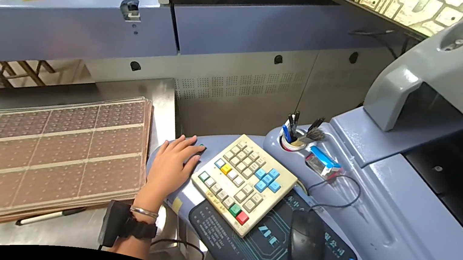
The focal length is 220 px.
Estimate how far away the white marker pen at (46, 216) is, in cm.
52.8
